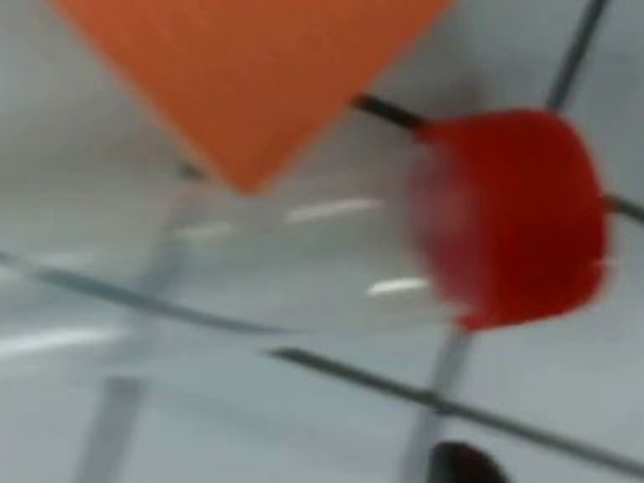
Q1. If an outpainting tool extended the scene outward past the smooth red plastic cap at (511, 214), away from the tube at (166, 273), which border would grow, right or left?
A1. right

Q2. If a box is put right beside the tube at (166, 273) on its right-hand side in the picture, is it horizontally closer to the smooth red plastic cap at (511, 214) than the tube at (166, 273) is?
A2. yes

